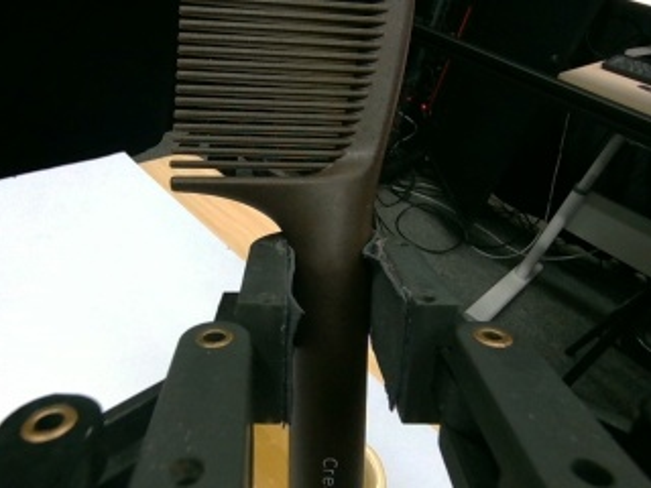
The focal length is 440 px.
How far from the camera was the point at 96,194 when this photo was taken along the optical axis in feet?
1.420

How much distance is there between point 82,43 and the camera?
0.720 metres

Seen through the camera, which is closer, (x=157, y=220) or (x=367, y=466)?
(x=367, y=466)

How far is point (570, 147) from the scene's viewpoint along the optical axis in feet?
5.058

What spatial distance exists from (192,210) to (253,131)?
381mm

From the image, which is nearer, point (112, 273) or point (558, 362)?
point (112, 273)

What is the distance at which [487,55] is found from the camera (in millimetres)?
884

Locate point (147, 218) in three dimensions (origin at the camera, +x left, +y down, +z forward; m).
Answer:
(0.176, -0.025, 0.424)

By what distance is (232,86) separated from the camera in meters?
0.095

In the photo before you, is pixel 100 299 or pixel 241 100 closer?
pixel 241 100

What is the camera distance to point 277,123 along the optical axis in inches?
3.83

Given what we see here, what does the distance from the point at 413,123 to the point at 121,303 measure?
66.09 inches

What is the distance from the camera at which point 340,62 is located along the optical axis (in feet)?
0.316

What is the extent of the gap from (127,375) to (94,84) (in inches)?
26.33

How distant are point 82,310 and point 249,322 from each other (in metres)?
0.306

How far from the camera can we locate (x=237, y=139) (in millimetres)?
97

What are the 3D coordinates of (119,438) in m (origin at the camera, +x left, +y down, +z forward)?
(0.031, 0.029, 0.064)

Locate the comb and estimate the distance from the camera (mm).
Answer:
(324, 204), 96 mm
